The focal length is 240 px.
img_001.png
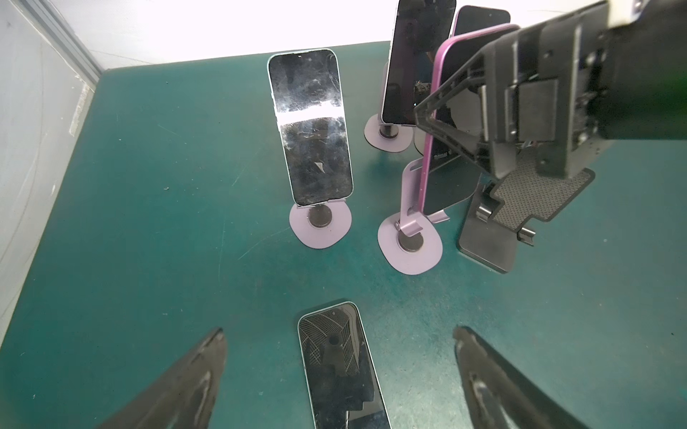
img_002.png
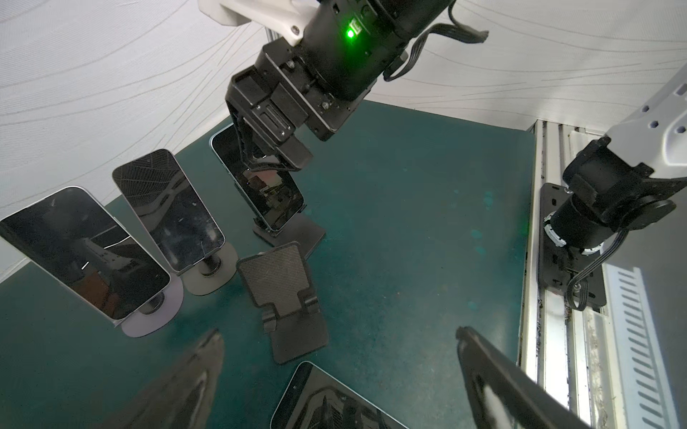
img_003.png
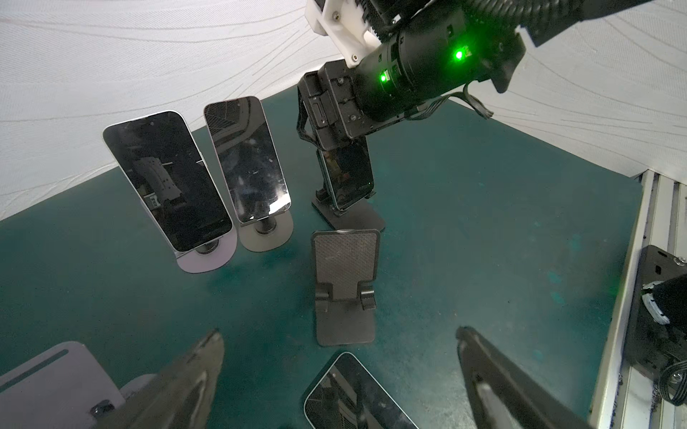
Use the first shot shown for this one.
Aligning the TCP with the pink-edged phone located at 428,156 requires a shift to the right.
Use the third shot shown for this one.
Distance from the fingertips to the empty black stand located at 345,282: 172 millimeters.
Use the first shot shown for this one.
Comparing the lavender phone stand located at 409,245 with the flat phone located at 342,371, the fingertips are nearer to the flat phone.
